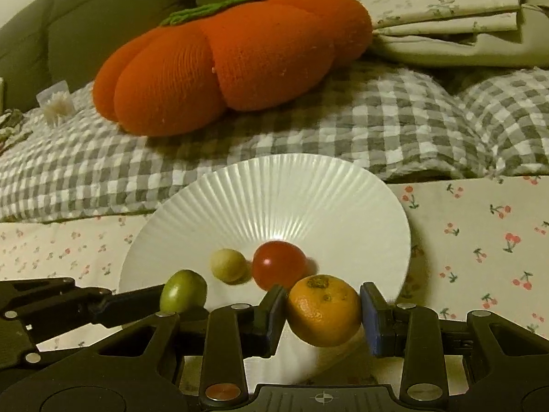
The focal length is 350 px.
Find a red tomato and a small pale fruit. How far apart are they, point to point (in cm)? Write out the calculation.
Red tomato: at (279, 263), depth ≈ 23.0 cm
Small pale fruit: at (228, 265), depth ≈ 25.0 cm
Offset in the image plane ≈ 4.2 cm
Depth offset = 25.0 - 23.0 = 2.0 cm
Distance = √(offset in the image plane² + depth offset²) = √(4.2² + 2.0²) = 4.7 cm
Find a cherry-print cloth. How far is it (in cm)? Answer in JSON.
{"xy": [530, 251], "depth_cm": 22.7}
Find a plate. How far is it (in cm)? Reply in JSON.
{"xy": [325, 205], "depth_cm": 27.9}
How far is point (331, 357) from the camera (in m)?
0.17
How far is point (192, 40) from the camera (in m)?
0.30
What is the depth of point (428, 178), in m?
0.29
